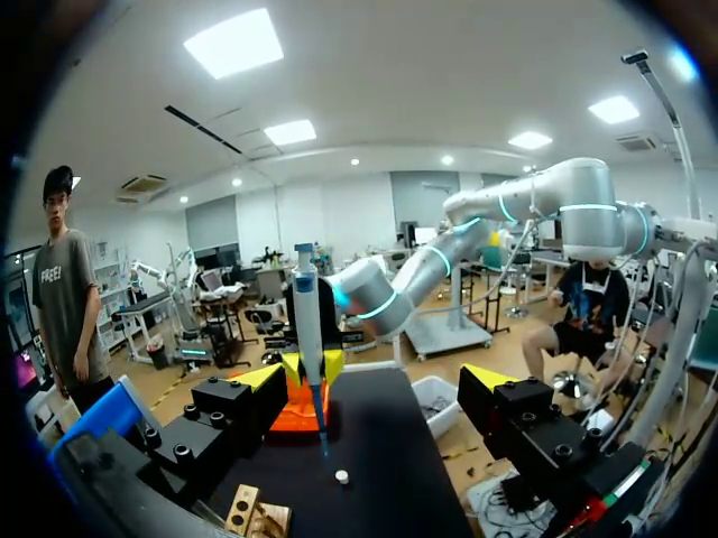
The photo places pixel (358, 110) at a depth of 7 ft.
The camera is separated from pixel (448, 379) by 6 ft.
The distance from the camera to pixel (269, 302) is 12 ft.
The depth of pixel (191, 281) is 8 ft.
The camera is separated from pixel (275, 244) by 17 ft.
